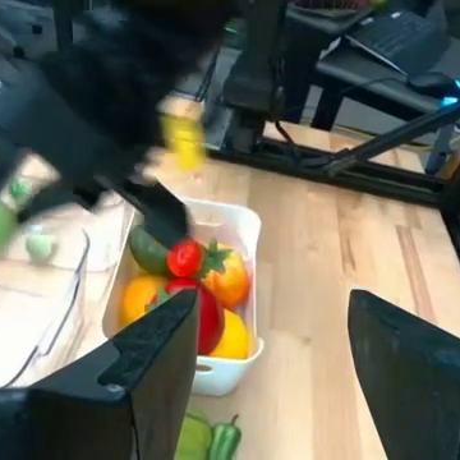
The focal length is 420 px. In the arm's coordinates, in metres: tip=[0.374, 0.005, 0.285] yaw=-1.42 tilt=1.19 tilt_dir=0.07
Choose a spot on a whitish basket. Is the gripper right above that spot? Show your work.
Whitish basket: pixel (239, 230)
Where the gripper would land: below the image
Gap right in the image ≈ 0.032 m
Gap up in the image ≈ 0.293 m
Image right, in the arm's axes = (cos(yaw), sin(yaw)) = (cos(-1.42), sin(-1.42)) = (0.150, -0.989)
Image up, in the arm's axes = (-sin(yaw), cos(yaw)) = (0.989, 0.150)
Move = gap right × image right + gap up × image up = 0.032 × (0.150, -0.989) + 0.293 × (0.989, 0.150) = (0.295, 0.012) m
Target = tip + move = (0.374, 0.005) + (0.295, 0.012) = (0.669, 0.017) m
Length of the move = √(0.295² + 0.012²) = 0.295 m
Lined up (within 0.02 m)? 0.295 ≥ 0.02, so no
